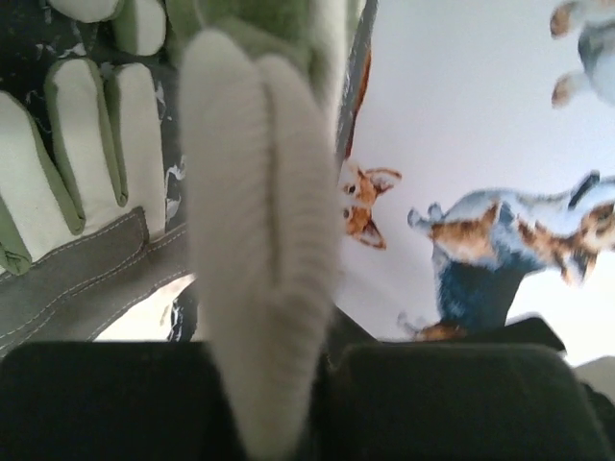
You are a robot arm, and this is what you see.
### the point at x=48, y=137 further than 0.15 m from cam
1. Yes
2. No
1. Yes

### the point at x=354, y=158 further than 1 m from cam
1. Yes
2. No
2. No

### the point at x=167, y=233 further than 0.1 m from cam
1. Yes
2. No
1. Yes

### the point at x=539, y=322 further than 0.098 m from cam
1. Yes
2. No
1. Yes

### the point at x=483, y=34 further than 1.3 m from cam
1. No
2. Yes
1. No

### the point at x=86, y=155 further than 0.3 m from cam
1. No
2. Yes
1. No

